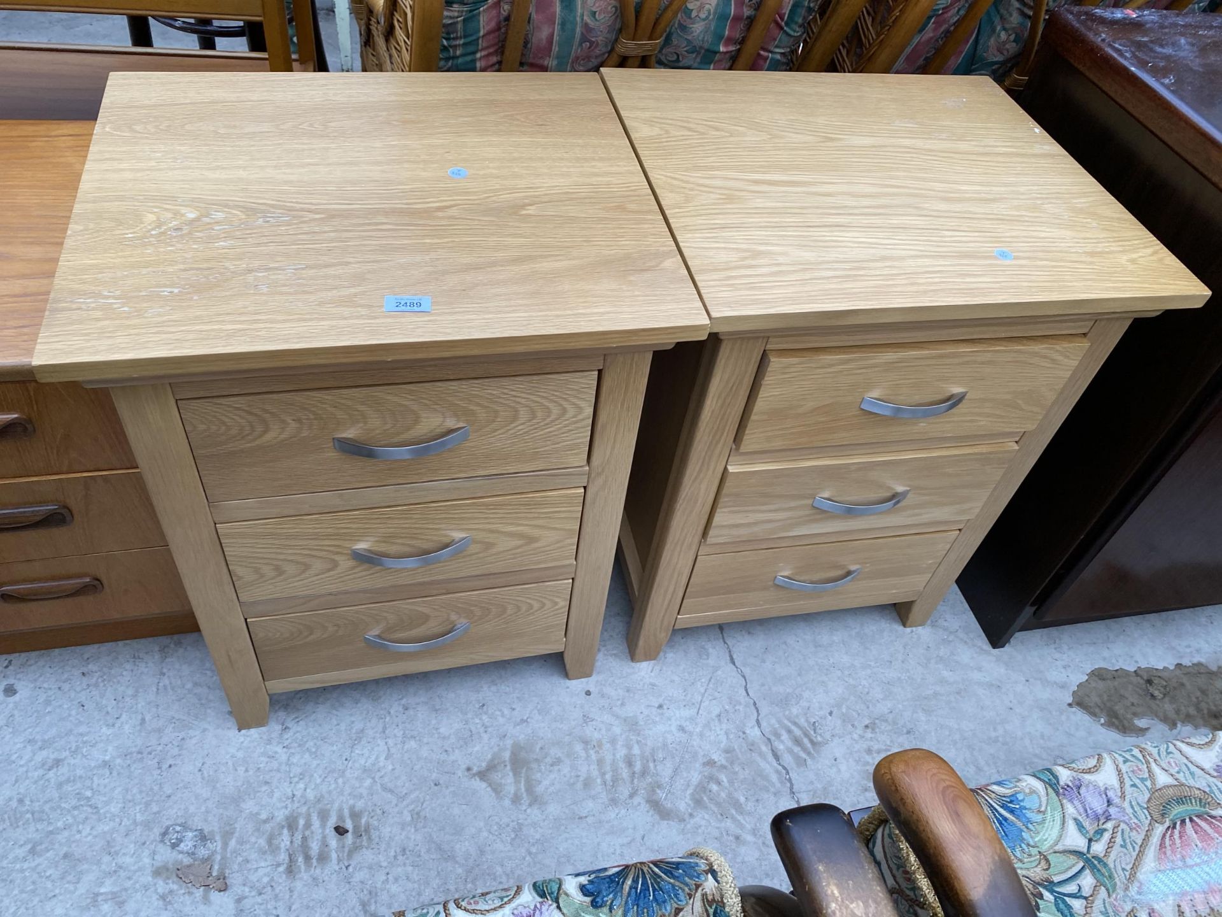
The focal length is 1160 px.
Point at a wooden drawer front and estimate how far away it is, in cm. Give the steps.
Location: (387, 419)
Edges: (193, 449), (589, 416)
Apparent size = sqrt((589 - 193)^2 + (449 - 416)^2) = 397 px
Physical size ≈ 34.3 cm
Depth = focal length * physical size / apparent size = 1160 * 34.3 / 397 = 100.2 cm
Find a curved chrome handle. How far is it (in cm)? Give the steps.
Location: (402, 450)
Edges: (335, 450), (470, 438)
Apparent size = sqrt((470 - 335)^2 + (450 - 438)^2) = 136 px
Physical size ≈ 11.7 cm
Depth = focal length * physical size / apparent size = 1160 * 11.7 / 136 = 99.8 cm
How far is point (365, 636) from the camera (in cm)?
122.0
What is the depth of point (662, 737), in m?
1.361
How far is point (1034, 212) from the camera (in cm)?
113.7
